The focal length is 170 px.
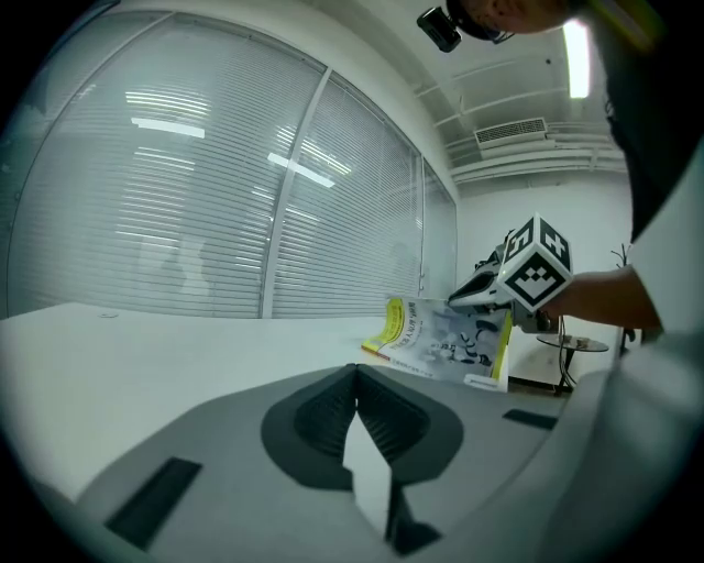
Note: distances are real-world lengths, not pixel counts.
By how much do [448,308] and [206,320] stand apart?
57.5cm

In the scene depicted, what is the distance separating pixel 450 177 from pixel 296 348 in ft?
8.706

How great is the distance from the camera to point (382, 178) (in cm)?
92.4

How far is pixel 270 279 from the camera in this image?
524 mm

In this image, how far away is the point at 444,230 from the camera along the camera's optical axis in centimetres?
163.5

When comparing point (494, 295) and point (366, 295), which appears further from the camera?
point (366, 295)

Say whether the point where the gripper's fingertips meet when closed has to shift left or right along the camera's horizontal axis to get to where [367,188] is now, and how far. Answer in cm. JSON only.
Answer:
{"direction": "right", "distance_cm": 7.7}

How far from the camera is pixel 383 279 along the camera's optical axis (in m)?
0.944

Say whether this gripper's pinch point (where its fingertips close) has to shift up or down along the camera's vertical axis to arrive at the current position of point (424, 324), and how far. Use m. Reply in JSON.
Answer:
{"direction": "down", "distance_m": 0.037}

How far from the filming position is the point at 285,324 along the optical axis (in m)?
0.466

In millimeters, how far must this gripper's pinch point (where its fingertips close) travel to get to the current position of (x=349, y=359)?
203

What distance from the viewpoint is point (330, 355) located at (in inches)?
11.69

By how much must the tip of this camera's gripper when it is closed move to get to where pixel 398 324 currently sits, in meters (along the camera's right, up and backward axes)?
(0.093, -0.044, -0.238)

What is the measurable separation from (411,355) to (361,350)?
0.355 feet

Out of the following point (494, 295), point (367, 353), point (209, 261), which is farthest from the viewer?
point (209, 261)

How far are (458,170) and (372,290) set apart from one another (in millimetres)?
2276

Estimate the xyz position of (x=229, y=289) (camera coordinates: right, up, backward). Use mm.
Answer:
(-386, -29, -451)

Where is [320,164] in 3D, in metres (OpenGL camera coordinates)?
(-0.143, 0.522, -0.650)

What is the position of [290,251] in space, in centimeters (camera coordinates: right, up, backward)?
(-23.0, 10.9, -59.4)

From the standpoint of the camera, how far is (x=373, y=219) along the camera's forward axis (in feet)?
2.873

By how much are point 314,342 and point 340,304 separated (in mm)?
394

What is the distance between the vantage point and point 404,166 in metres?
1.097

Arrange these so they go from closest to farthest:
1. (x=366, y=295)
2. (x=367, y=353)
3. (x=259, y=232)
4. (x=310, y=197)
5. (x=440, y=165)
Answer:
(x=367, y=353)
(x=259, y=232)
(x=310, y=197)
(x=366, y=295)
(x=440, y=165)

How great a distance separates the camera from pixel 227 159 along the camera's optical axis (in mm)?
403

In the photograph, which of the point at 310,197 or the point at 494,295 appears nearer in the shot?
the point at 494,295

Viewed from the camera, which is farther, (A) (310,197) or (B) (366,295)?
(B) (366,295)

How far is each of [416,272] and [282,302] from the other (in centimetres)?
97.0
